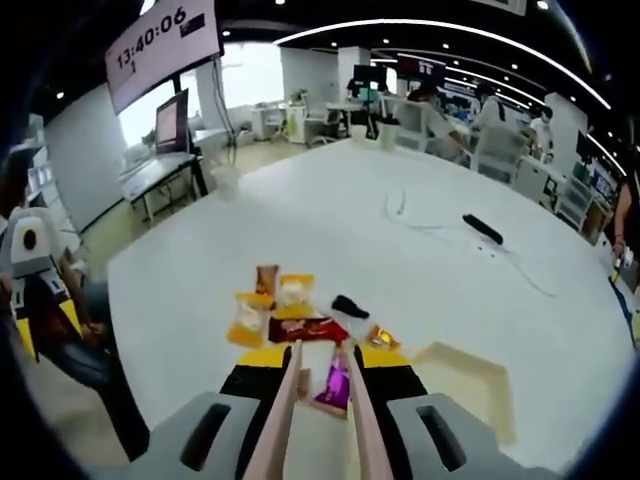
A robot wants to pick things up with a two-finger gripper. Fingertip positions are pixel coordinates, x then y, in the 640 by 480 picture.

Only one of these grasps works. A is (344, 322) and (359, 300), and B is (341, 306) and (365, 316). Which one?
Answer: A

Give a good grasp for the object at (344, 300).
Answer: [[344, 322], [357, 298]]

